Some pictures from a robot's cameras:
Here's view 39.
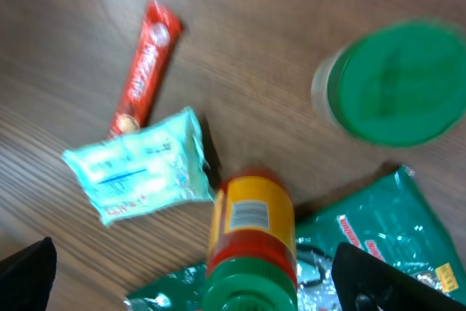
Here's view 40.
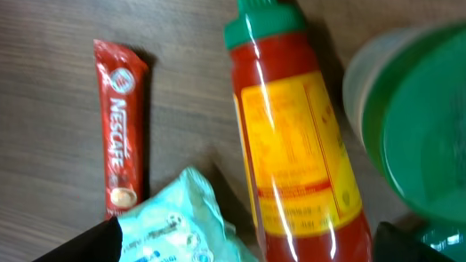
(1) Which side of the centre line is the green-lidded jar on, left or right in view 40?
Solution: right
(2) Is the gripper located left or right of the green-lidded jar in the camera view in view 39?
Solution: left
